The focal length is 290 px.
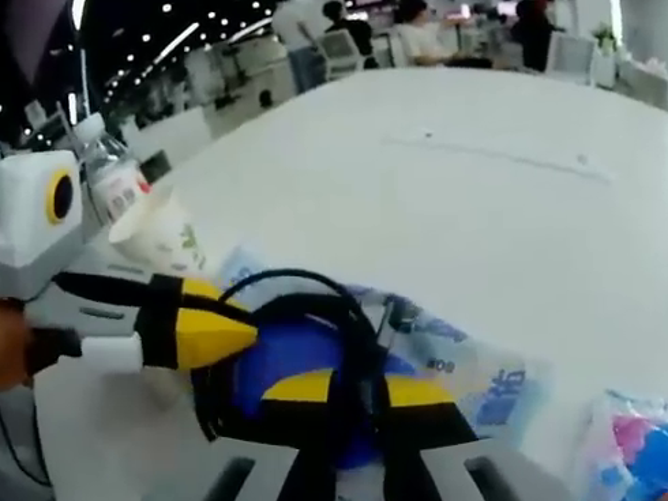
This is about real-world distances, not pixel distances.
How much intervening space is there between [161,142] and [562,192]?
82.73 inches

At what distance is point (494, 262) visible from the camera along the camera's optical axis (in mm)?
172

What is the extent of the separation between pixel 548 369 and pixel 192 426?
0.673 ft

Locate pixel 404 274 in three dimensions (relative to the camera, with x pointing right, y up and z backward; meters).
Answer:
(0.046, -0.016, -0.187)

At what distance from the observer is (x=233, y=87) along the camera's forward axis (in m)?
4.532

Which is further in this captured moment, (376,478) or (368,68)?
(368,68)

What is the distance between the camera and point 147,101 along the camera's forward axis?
3.911 m

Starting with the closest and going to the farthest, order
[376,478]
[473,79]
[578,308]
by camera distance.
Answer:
[376,478] → [578,308] → [473,79]

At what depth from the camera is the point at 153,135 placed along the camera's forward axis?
159.9cm

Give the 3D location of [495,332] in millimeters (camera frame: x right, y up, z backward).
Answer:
(88, -46, -137)

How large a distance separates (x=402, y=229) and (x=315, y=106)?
0.516 meters

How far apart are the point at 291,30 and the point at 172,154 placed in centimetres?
214.8

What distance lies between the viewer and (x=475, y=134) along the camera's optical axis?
321mm

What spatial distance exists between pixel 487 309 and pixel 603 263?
10.3 cm

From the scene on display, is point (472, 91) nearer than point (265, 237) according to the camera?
No

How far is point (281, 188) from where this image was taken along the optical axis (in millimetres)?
327

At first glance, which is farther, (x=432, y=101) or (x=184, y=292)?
(x=432, y=101)

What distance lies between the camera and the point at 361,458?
0.105 meters

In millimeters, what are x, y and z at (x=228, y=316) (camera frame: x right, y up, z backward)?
(-63, -39, -162)

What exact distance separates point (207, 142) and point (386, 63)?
2.364 meters

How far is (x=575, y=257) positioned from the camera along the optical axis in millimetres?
150

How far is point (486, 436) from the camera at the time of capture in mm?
85

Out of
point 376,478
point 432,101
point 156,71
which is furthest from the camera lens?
point 156,71
